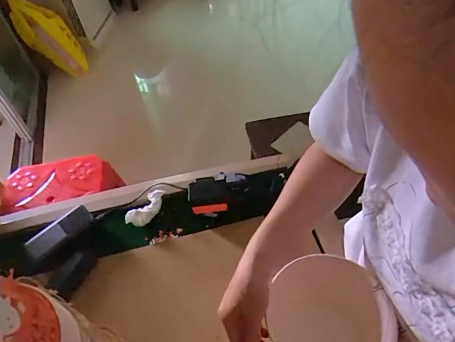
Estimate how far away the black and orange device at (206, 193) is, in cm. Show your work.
Endpoints: (188, 195), (229, 195)
Actual size ≈ 8.2 cm
Size in pixels = 229 − 188 = 41 px
Focal length ≈ 370 px
Distance from the camera = focal length × actual size / size in pixels = 370 × 8.2 / 41 = 74.0 cm
